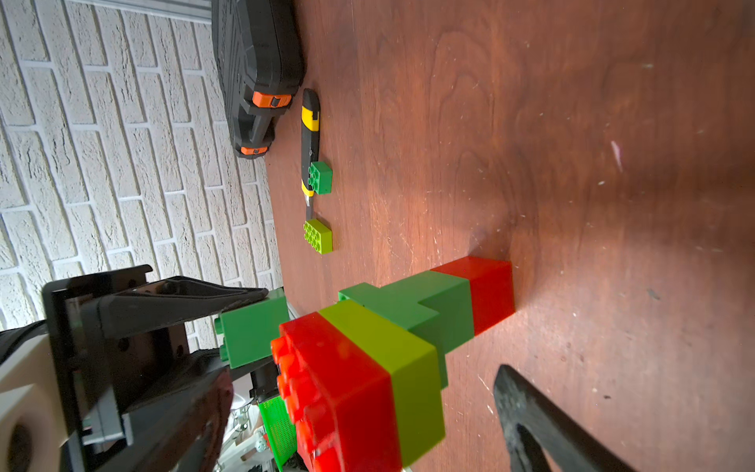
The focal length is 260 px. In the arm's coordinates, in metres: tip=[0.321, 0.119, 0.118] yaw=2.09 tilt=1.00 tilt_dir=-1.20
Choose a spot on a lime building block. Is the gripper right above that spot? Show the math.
Lime building block: at (392, 339)
Going straight down, the gripper lands at: (439, 340)
Error right in the image ≈ -0.004 m
Error up in the image ≈ 0.008 m
Image right, in the arm's axes = (cos(yaw), sin(yaw)) = (cos(2.09), sin(2.09)) = (-0.496, 0.868)
Image up, in the arm's axes = (-sin(yaw), cos(yaw)) = (-0.868, -0.496)
Move = error right · image right + error up · image up = -0.004 · (-0.496, 0.868) + 0.008 · (-0.868, -0.496) = (-0.005, -0.007) m
Goal = tip + move = (0.321, 0.119) + (-0.005, -0.007) = (0.316, 0.112) m
Distance to move = √((-0.005)² + (-0.007)²) = 0.009 m
Lined up (within 0.02 m)? 0.009 < 0.02, so yes
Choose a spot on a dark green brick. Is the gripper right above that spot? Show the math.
Dark green brick: at (255, 327)
Going straight down, the gripper lands at: (439, 340)
Error right in the image ≈ -0.076 m
Error up in the image ≈ -0.019 m (as if seen from straight overhead; perspective puts the point's pixel above the landing spot)
Image right, in the arm's axes = (cos(yaw), sin(yaw)) = (cos(2.09), sin(2.09)) = (-0.496, 0.868)
Image up, in the arm's axes = (-sin(yaw), cos(yaw)) = (-0.868, -0.496)
Move = error right · image right + error up · image up = -0.076 · (-0.496, 0.868) + (-0.019) · (-0.868, -0.496) = (0.054, -0.057) m
Goal = tip + move = (0.321, 0.119) + (0.054, -0.057) = (0.375, 0.062) m
Distance to move = √(0.054² + (-0.057)²) = 0.079 m
Lined up (within 0.02 m)? 0.079 ≥ 0.02, so no
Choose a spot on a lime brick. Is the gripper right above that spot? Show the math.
Lime brick: at (317, 236)
Going straight down, the gripper lands at: (439, 340)
Error right in the image ≈ -0.282 m
Error up in the image ≈ -0.058 m (as if seen from straight overhead; perspective puts the point's pixel above the landing spot)
Image right, in the arm's axes = (cos(yaw), sin(yaw)) = (cos(2.09), sin(2.09)) = (-0.496, 0.868)
Image up, in the arm's axes = (-sin(yaw), cos(yaw)) = (-0.868, -0.496)
Move = error right · image right + error up · image up = -0.282 · (-0.496, 0.868) + (-0.058) · (-0.868, -0.496) = (0.190, -0.216) m
Goal = tip + move = (0.321, 0.119) + (0.190, -0.216) = (0.511, -0.097) m
Distance to move = √(0.190² + (-0.216)²) = 0.288 m
Lined up (within 0.02 m)? 0.288 ≥ 0.02, so no
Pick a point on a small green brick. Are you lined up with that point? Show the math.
Small green brick: at (321, 177)
Going straight down, the gripper lands at: (439, 340)
Error right in the image ≈ -0.261 m
Error up in the image ≈ 0.026 m
Image right, in the arm's axes = (cos(yaw), sin(yaw)) = (cos(2.09), sin(2.09)) = (-0.496, 0.868)
Image up, in the arm's axes = (-sin(yaw), cos(yaw)) = (-0.868, -0.496)
Move = error right · image right + error up · image up = -0.261 · (-0.496, 0.868) + 0.026 · (-0.868, -0.496) = (0.107, -0.239) m
Goal = tip + move = (0.321, 0.119) + (0.107, -0.239) = (0.428, -0.120) m
Distance to move = √(0.107² + (-0.239)²) = 0.262 m
Lined up (within 0.02 m)? 0.262 ≥ 0.02, so no
